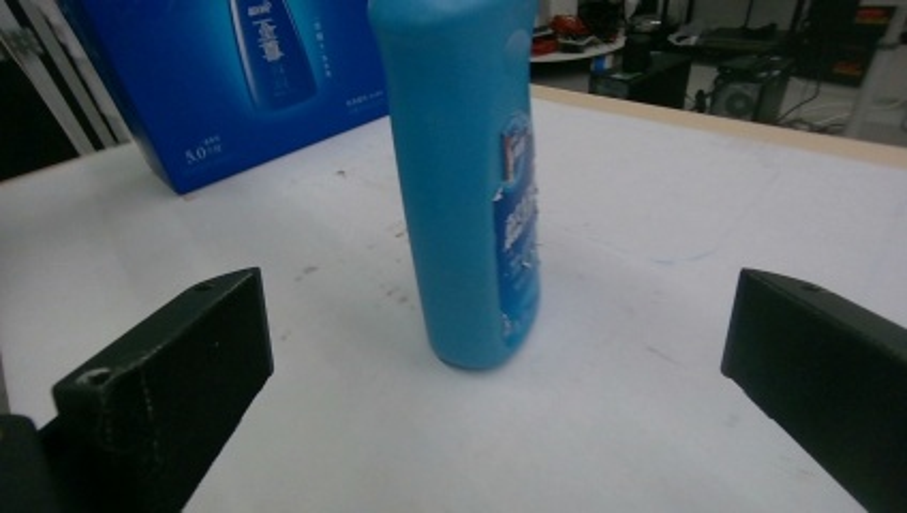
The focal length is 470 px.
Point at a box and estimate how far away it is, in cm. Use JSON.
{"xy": [240, 80], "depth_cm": 41.2}
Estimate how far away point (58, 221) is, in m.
0.41
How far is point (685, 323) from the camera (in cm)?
23.0
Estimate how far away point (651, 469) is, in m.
0.17
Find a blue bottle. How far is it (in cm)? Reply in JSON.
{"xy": [454, 43], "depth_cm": 14.0}
